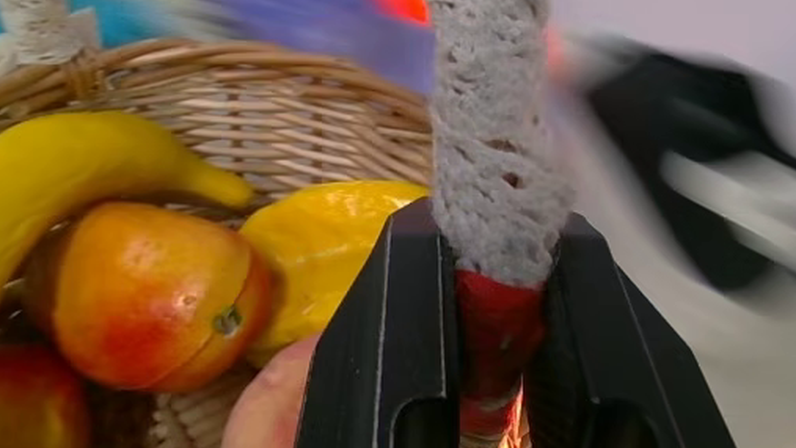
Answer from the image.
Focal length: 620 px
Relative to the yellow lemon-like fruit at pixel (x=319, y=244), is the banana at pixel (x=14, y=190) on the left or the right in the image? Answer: left
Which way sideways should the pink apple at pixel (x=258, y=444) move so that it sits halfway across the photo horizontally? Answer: right
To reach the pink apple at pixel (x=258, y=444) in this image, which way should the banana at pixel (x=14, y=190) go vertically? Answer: down
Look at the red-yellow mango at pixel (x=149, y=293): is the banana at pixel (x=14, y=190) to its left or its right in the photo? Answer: left
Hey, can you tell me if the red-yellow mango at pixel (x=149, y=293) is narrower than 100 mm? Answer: yes
